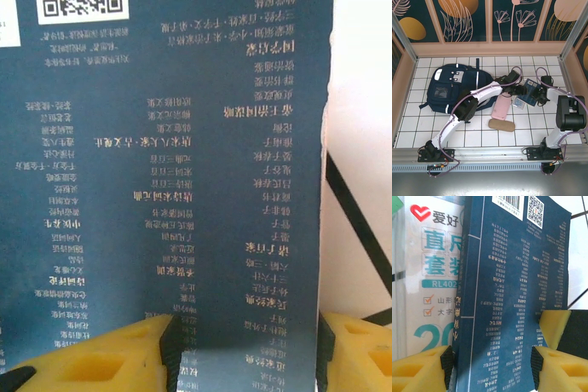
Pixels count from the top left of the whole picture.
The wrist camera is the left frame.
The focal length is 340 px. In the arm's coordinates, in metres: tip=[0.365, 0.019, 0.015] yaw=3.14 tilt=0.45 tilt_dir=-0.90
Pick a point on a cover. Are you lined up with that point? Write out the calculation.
Cover: at (163, 170)
Where the gripper would land: (245, 332)
Gap right in the picture ~ -0.017 m
Gap up in the picture ~ 0.045 m
Picture right, in the arm's axes = (cos(yaw), sin(yaw)) = (cos(3.14), sin(3.14)) = (-1.000, 0.002)
Picture up, in the arm's axes = (-sin(yaw), cos(yaw)) = (-0.002, -1.000)
Move = gap right * picture right + gap up * picture up = -0.017 * (-1.000, 0.002) + 0.045 * (-0.002, -1.000) = (0.017, -0.045) m
Target = tip + move = (0.365, 0.019) + (0.017, -0.045) = (0.382, -0.026) m
Distance to move = sqrt(0.017**2 + (-0.045)**2) = 0.048 m
Lined up (within 0.02 m)? 0.048 >= 0.02, so no
